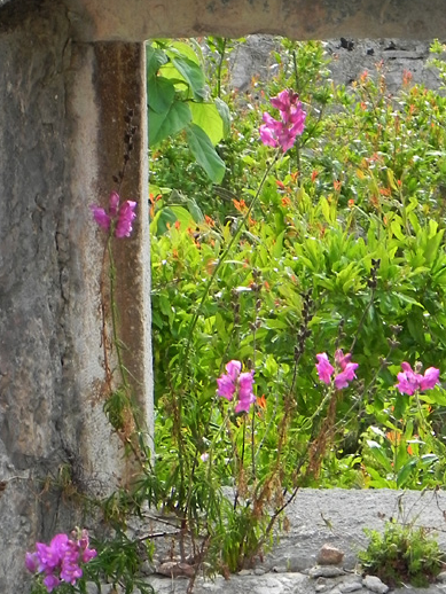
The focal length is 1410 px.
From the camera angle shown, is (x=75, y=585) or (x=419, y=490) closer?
(x=75, y=585)

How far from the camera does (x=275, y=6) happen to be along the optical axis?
3002 millimetres

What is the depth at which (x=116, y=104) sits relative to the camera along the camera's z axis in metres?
3.22

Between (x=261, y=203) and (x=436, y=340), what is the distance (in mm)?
1485

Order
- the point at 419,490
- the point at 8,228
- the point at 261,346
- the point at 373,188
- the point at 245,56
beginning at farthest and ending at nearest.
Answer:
the point at 245,56, the point at 373,188, the point at 261,346, the point at 419,490, the point at 8,228

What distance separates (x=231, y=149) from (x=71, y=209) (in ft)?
12.5

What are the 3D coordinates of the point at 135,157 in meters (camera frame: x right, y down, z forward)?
(-0.20, -0.31, 3.23)

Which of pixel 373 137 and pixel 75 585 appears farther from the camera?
pixel 373 137

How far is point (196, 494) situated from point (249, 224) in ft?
8.94

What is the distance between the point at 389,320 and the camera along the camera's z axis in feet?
15.5

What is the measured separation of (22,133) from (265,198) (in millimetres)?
3222

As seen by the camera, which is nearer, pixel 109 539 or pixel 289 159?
pixel 109 539

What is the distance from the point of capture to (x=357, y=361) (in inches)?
186

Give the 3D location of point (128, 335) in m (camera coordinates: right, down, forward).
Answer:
(-0.22, 0.09, 3.32)

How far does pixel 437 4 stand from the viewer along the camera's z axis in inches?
118

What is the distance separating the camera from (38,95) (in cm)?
302

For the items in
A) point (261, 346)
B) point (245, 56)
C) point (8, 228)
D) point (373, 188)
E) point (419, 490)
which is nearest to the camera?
point (8, 228)

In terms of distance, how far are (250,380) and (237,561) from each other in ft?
1.41

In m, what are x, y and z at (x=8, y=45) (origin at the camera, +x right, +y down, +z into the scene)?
(-0.43, -0.50, 2.85)

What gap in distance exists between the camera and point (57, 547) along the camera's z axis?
9.47 ft

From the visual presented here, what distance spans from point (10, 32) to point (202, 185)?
392 cm

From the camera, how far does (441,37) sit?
3089 millimetres

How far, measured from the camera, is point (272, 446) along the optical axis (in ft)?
11.2
